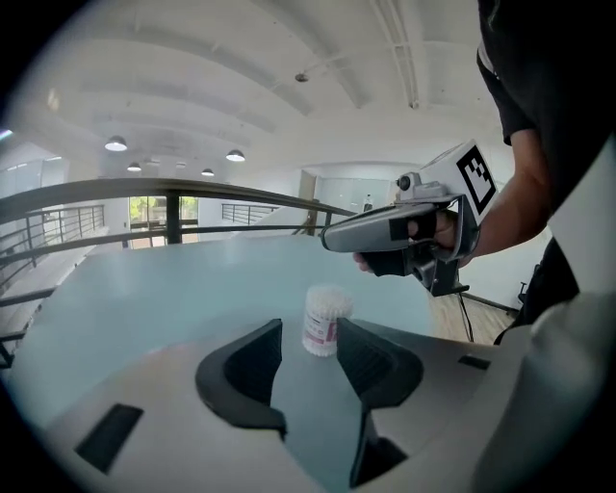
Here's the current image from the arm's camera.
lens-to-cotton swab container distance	15 cm
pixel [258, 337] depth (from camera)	7 cm
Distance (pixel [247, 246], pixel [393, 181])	468 cm
